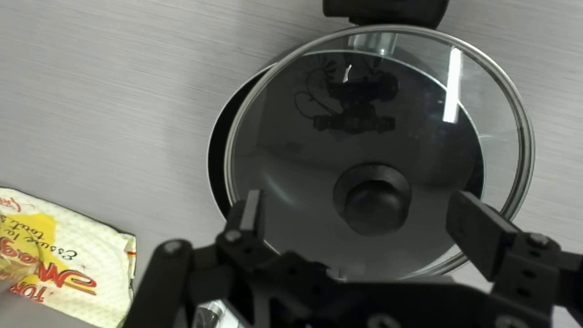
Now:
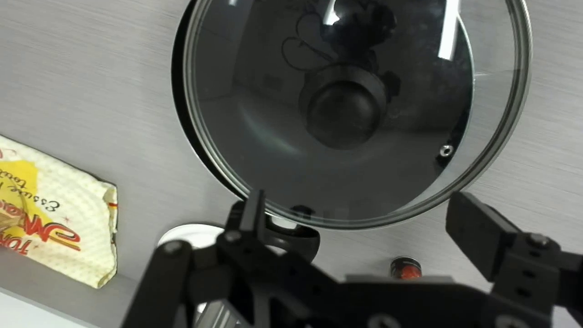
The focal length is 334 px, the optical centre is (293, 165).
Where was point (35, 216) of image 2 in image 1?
[51, 264]
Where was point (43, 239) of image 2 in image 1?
[58, 285]
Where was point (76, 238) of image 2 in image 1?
[92, 284]
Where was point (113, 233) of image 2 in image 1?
[131, 279]
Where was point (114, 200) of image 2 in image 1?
[132, 249]
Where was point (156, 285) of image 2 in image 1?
on the gripper
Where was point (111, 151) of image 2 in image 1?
[132, 205]
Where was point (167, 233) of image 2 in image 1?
hidden
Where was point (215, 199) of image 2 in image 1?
hidden
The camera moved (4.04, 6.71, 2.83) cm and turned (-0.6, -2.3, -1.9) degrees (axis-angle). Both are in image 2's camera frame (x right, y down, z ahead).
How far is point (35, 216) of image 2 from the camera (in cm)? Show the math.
In image 1: (51, 264)
Lens distortion: small
Without the rotation = (51, 264) rotated by (0.6, 2.3, 1.9) degrees = (69, 250)
Disparity in x = 69 - 35 = 34 px
Pixels from centre = 69 - 293 = -224 px
Depth = (focal length * move right - pixels from centre * move ahead) / disparity = (334 * 4.04 - (-224) * 2.83) / 34 = (1349.36 - (-633.92)) / 34 = 1983.28 / 34 = 58.3 cm
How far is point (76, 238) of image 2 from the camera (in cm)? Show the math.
In image 1: (92, 284)
Lens distortion: small
Without the rotation = (92, 284) rotated by (0.6, 2.3, 1.9) degrees = (107, 271)
Disparity in y = 271 - 238 = 33 px
Pixels from centre = 271 - 165 = 106 px
Depth = (focal length * move down - pixels from centre * move ahead) / disparity = (334 * 6.71 - 106 * 2.83) / 33 = (2241.14 - 299.98) / 33 = 1941.16 / 33 = 58.8 cm
